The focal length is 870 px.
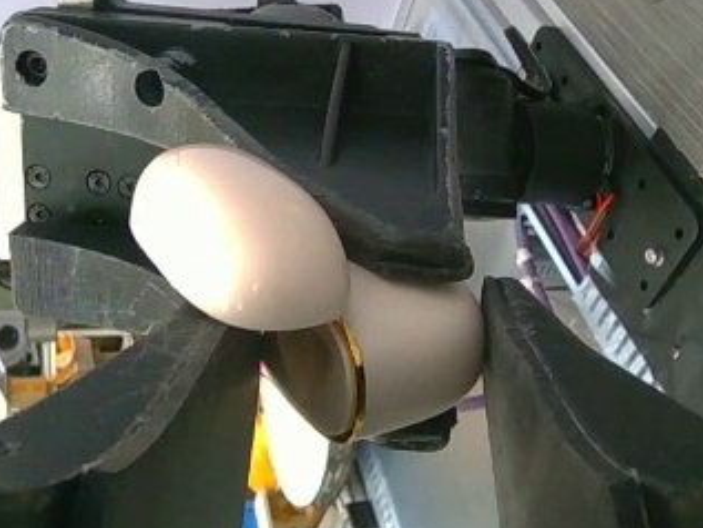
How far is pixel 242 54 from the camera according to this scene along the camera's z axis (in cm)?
19.1

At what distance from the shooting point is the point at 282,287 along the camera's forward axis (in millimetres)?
116

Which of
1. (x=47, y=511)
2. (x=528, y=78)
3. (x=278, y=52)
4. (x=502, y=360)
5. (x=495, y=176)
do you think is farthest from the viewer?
(x=528, y=78)

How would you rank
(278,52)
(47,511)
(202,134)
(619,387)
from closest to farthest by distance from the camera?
1. (47,511)
2. (619,387)
3. (202,134)
4. (278,52)

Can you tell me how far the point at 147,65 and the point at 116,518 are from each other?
0.129m

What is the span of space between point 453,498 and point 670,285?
0.307 metres

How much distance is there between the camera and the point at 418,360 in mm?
127

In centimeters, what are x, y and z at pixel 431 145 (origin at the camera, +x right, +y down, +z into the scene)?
(1.6, -2.3, 16.8)

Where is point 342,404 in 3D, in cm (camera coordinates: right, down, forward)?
(-0.1, 2.0, 12.7)

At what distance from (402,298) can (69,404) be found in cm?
5.5

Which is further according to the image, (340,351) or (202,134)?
(202,134)

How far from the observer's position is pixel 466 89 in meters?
0.437

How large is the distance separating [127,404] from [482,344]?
2.48 inches

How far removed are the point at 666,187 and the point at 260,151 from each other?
0.357 metres

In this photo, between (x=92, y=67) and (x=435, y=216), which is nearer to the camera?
(x=435, y=216)

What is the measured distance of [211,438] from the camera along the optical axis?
0.098m

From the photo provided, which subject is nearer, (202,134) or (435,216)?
(435,216)

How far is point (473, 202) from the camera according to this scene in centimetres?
45.5

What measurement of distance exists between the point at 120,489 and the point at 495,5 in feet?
2.004

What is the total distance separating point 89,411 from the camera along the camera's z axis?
8.5 centimetres

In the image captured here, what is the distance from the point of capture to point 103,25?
189mm

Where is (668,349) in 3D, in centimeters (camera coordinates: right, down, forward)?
(17.3, 4.6, 47.0)

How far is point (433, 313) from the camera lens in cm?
12.9
